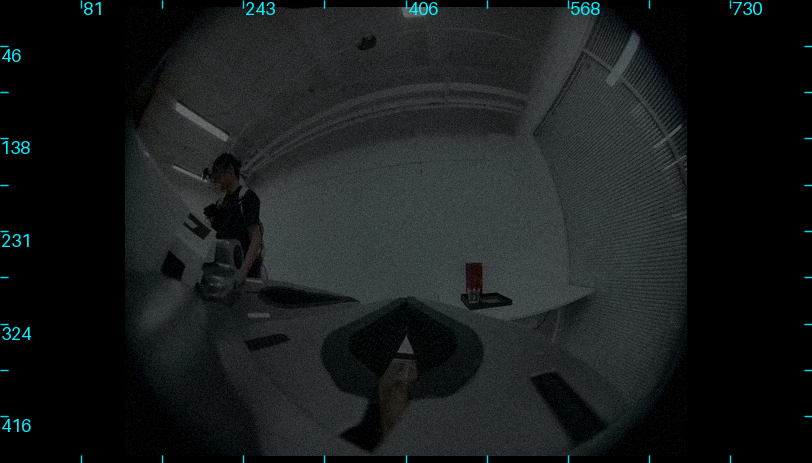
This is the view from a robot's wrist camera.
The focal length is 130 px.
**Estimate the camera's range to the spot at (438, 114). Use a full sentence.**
The distance from the camera to the spot at (438, 114) is 5 feet.

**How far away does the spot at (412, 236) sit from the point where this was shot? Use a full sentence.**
From the look of it, the spot at (412, 236) is 4 feet from the camera.

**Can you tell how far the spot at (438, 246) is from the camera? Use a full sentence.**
In this image, the depth of the spot at (438, 246) is roughly 4 feet.

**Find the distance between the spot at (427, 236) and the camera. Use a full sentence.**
The spot at (427, 236) has a depth from the camera of 4 feet.

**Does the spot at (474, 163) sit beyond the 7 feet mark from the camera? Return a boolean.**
False

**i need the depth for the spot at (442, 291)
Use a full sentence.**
Along the camera's viewing axis, the spot at (442, 291) is 4 feet out.

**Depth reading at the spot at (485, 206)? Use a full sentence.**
Relative to the camera, the spot at (485, 206) sits at a depth of 4 feet.

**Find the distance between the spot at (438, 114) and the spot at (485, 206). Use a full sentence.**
The vector from the spot at (438, 114) to the spot at (485, 206) has a length of 5 feet.

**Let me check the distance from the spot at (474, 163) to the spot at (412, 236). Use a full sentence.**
The vector from the spot at (474, 163) to the spot at (412, 236) has a length of 4 feet.

